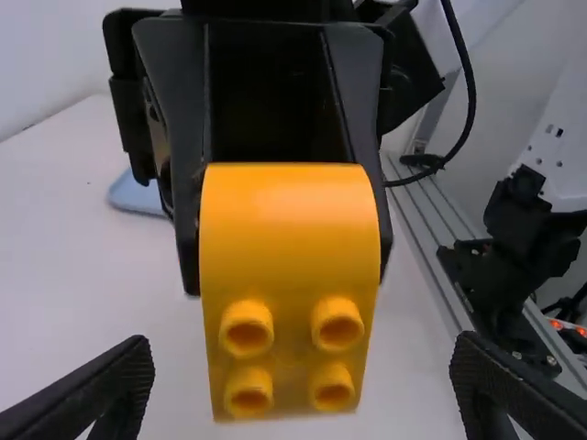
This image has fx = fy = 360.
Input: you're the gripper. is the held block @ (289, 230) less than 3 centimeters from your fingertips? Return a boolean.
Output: False
